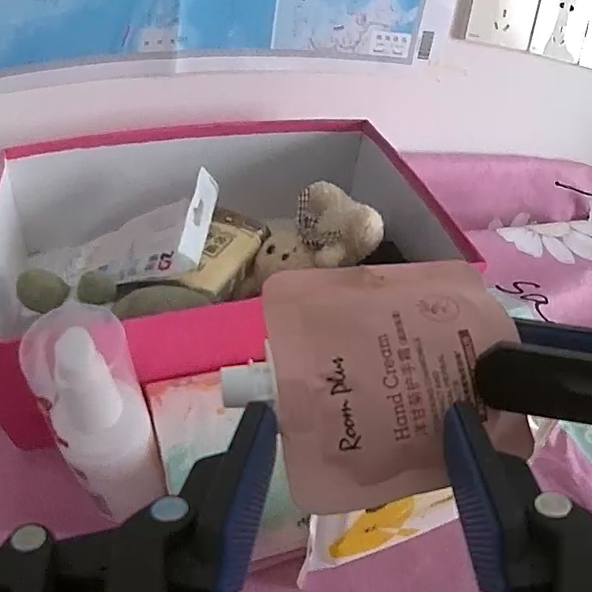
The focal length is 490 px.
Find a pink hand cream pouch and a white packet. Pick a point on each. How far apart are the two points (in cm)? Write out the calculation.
Pink hand cream pouch: pixel (375, 349), depth ≈ 12.9 cm
White packet: pixel (160, 245), depth ≈ 26.9 cm
Difference across the image ≈ 13.0 cm
Depth difference = 26.9 - 12.9 = 14.0 cm
Total distance = sqrt(difference across the image^2 + depth difference^2) = sqrt(13.0^2 + 14.0^2) = 19.1 cm
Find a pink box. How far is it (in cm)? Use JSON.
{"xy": [54, 192], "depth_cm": 30.2}
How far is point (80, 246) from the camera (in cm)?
33.5
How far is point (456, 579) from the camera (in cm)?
21.3
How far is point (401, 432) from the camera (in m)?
0.122
